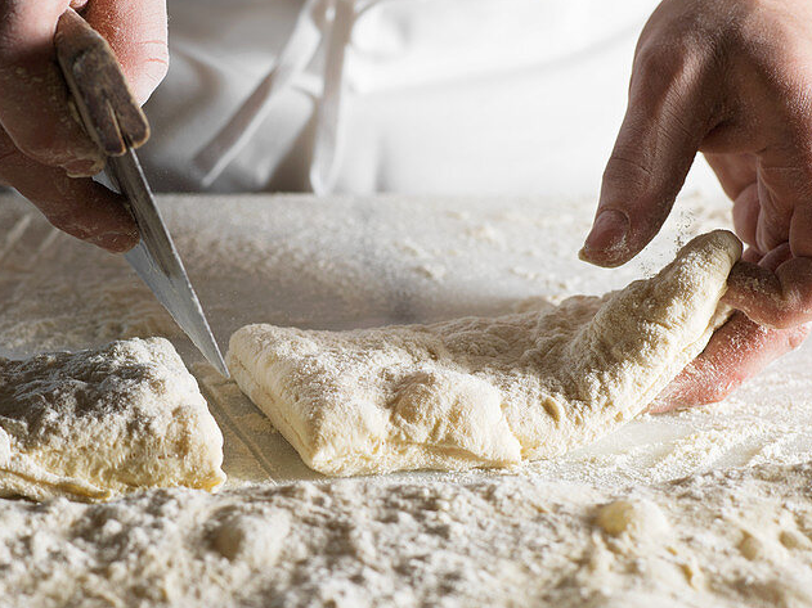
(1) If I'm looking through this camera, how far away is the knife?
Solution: roughly 62.0 centimeters
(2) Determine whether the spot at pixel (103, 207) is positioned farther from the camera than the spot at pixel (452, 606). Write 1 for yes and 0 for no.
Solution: 1
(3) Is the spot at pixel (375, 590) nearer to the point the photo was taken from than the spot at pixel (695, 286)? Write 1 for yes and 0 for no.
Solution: 1
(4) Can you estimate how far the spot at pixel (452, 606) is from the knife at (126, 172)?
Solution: roughly 22.4 centimeters
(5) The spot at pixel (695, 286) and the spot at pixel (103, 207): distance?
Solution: roughly 25.2 centimeters
